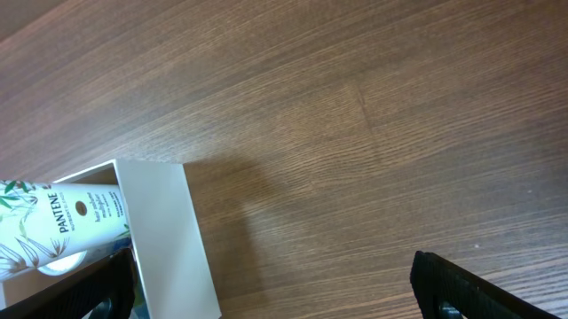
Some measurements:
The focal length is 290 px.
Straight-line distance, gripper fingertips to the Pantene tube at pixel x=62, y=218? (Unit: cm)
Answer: 19.1 cm
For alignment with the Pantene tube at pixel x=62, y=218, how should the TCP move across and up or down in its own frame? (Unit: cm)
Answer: 15.7 cm left; 5.3 cm down
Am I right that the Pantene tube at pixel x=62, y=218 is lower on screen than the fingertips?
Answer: no
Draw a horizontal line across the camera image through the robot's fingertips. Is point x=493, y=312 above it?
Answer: no
